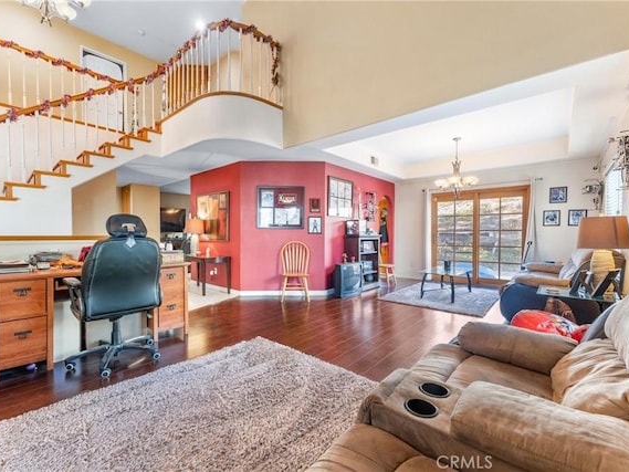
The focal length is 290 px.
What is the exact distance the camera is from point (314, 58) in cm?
381

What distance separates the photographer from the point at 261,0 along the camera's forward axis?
4568mm

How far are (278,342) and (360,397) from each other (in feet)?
3.95

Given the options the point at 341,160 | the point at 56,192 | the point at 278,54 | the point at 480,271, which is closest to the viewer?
the point at 56,192

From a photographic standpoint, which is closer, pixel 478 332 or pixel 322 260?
pixel 478 332

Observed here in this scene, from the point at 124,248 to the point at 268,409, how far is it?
158cm

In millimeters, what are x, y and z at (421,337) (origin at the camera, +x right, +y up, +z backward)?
(1142, -1087, -3117)

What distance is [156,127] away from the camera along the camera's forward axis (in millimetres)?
4644

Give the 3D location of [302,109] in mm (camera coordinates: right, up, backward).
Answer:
(-176, 1753, -3992)

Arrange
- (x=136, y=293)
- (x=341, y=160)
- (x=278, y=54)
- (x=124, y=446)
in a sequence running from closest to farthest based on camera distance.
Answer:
(x=124, y=446) → (x=136, y=293) → (x=278, y=54) → (x=341, y=160)

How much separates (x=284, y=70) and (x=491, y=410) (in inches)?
181

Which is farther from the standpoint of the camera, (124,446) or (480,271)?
(480,271)

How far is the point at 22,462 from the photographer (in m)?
1.35

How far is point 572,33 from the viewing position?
2155mm

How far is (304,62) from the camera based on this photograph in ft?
13.0

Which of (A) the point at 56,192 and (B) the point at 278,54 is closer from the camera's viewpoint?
(A) the point at 56,192

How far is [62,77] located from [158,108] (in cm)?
158

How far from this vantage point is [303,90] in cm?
396

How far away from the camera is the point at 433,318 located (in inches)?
149

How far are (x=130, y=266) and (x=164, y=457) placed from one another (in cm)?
138

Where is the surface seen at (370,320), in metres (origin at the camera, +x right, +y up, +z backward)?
(0.72, -1.08, -3.72)

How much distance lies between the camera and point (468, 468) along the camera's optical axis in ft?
2.64

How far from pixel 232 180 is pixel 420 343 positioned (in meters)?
4.01
